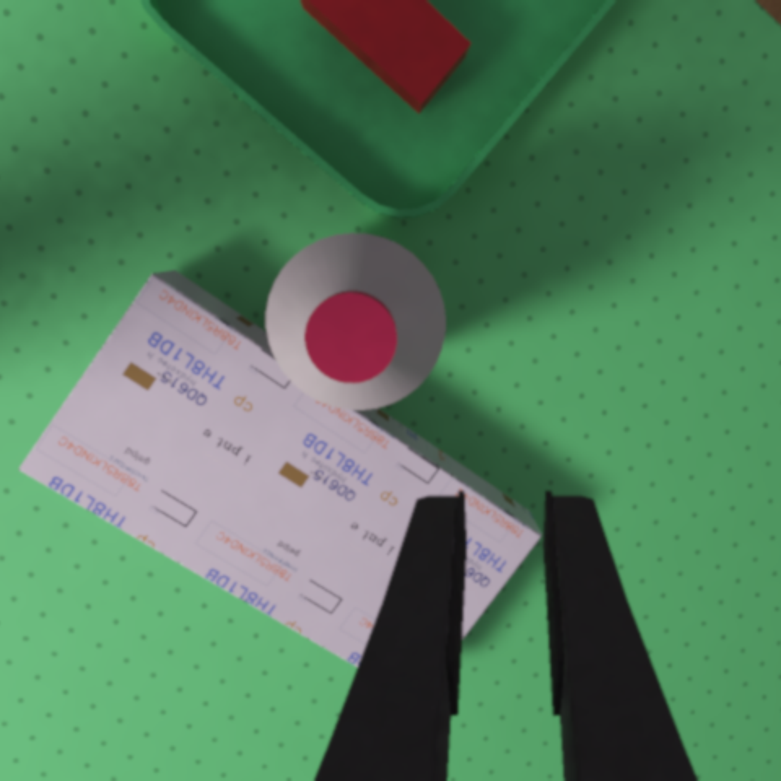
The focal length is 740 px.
Check the distance from my fingertips to the block at (396,43).
30.7 centimeters
Camera-to-box at (259,471) range?
36.5 centimeters
Teleop check — nudging the hand 8.4 centimeters forward, would it still be short of the bottle? Return a boolean.
True
How far does the bottle sit to either side of the jaws?
Left by 4.8 centimeters
Looking down from my wrist, is the box at (259,471) off to my left? Return a boolean.
True
From the wrist camera view, how far is point (233,601) from the fingertips?
36.9 centimeters
